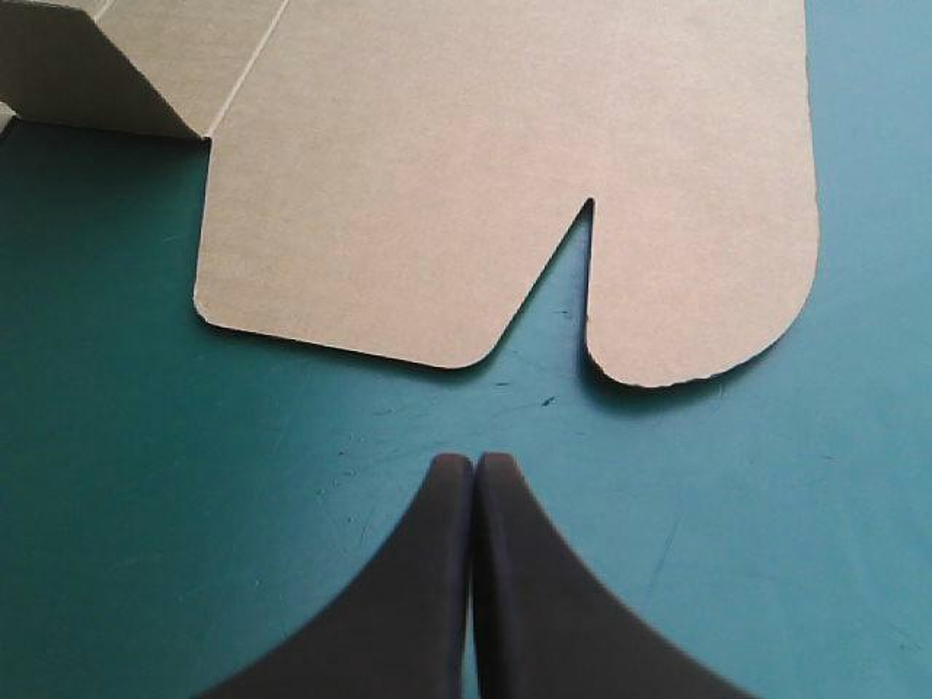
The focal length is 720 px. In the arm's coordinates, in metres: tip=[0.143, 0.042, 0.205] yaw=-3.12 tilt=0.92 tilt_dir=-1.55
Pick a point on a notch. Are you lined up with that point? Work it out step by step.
Notch: pixel (589, 204)
Going straight down, the gripper lands at: (460, 623)
Error right in the picture ≈ 0.049 m
Error up in the picture ≈ 0.159 m
Picture right, in the arm's axes = (cos(yaw), sin(yaw)) = (cos(-3.12), sin(-3.12)) = (-1.000, -0.022)
Picture up, in the arm's axes = (-sin(yaw), cos(yaw)) = (0.022, -1.000)
Move = error right × picture right + error up × picture up = 0.049 × (-1.000, -0.022) + 0.159 × (0.022, -1.000) = (-0.046, -0.160) m
New position = tip + move = (0.143, 0.042) + (-0.046, -0.160) = (0.097, -0.118) m
Length of the move = √((-0.046)² + (-0.160)²) = 0.166 m
Lined up (within 0.02 m)? 0.166 ≥ 0.02, so no
